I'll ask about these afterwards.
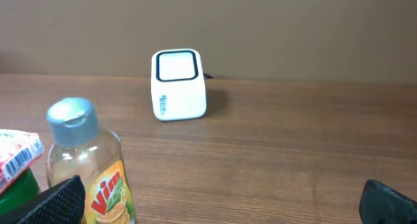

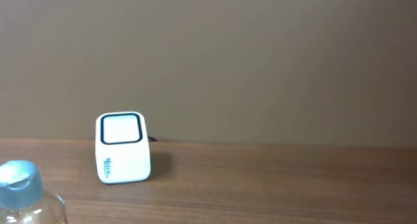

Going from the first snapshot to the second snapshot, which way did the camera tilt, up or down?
up
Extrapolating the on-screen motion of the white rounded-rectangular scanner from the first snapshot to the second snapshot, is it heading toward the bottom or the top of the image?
the bottom
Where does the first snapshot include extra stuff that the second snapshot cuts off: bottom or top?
bottom
